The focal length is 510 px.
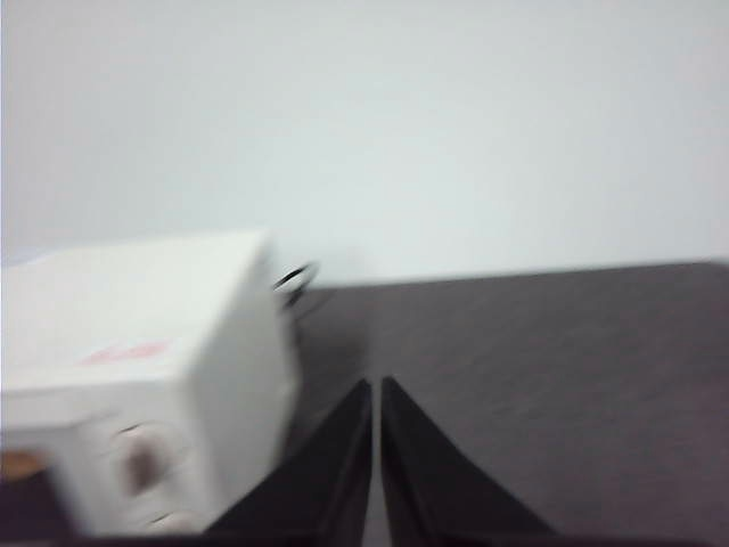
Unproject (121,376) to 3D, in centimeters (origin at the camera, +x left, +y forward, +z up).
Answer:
(13.9, 28.5, -5.8)

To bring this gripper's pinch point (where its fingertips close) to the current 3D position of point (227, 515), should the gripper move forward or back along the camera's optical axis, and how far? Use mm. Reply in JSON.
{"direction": "back", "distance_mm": 52}

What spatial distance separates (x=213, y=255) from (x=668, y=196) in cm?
59.5

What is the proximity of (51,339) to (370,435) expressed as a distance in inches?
11.69

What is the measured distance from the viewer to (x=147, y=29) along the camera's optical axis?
629 mm

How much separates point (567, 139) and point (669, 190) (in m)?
0.158

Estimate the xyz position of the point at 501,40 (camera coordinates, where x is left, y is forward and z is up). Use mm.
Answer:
(-152, 613, 275)

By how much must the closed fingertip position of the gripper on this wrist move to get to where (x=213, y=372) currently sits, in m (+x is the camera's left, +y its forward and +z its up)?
(0.100, 0.194, -0.032)

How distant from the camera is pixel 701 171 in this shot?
67.1 cm

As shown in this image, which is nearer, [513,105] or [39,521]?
[39,521]

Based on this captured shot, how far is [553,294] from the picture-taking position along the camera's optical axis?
701 millimetres

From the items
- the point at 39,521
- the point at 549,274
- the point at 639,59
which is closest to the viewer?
the point at 39,521

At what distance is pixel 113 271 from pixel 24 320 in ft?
0.243

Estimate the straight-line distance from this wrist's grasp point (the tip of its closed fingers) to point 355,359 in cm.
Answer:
49.8

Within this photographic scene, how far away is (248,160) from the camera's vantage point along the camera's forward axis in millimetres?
697

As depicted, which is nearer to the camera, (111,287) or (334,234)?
(111,287)

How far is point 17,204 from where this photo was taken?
74.3 cm

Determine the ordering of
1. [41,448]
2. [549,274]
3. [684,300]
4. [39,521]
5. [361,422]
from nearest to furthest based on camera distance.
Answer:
[361,422]
[41,448]
[39,521]
[684,300]
[549,274]

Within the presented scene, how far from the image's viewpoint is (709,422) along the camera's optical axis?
47.5 centimetres

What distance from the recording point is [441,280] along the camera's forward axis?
76.8 centimetres

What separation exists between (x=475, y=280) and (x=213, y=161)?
1.336 feet

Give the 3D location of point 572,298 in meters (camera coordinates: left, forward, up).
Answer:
(-0.266, 0.689, -0.035)

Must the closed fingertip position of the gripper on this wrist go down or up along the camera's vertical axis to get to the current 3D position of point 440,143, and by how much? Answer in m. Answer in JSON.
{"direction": "up", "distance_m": 0.198}

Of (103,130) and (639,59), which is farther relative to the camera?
(103,130)

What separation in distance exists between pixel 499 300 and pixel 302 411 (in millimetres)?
315

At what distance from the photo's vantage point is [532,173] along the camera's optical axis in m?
0.685

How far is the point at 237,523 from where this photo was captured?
0.224ft
